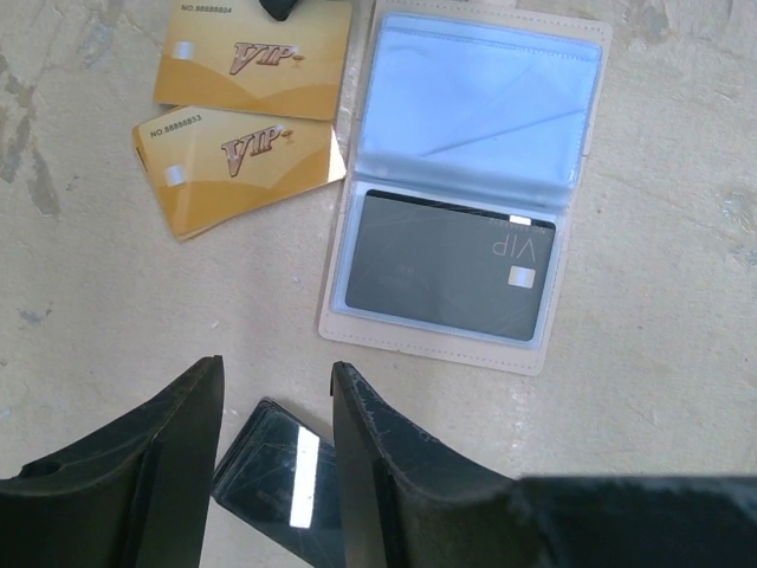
To pick up the black card seen at x=451, y=260, how wide is it across? Tell me briefly.
About 55 millimetres.
In the actual world, the black card seen at x=451, y=260 is how far from the orange-yellow card seen at x=245, y=62? Tell me briefly.
About 133 millimetres.
How much does the black card seen at x=451, y=260 measure along its longest side? Tell me briefly.
I make the black card seen at x=451, y=260 about 87 millimetres.
